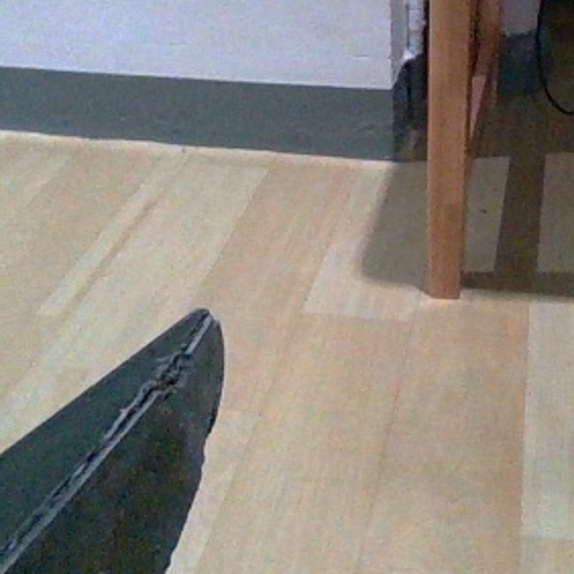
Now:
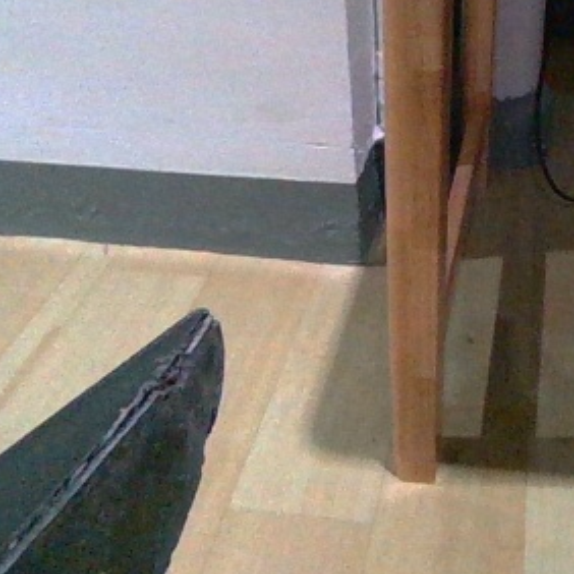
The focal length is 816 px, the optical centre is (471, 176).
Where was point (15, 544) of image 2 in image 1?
on the gripper
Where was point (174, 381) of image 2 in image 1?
on the gripper
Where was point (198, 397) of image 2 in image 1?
on the gripper
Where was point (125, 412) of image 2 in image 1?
on the gripper
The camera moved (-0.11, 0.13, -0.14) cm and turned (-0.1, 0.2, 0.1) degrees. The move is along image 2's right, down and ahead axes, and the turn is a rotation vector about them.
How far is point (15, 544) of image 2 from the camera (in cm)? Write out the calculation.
Same point in image 1: it moves with the camera, so can't triangulate
Depth ≈ 6.3 cm
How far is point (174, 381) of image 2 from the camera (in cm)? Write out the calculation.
Same point in image 1: it moves with the camera, so can't triangulate
Depth ≈ 8.5 cm
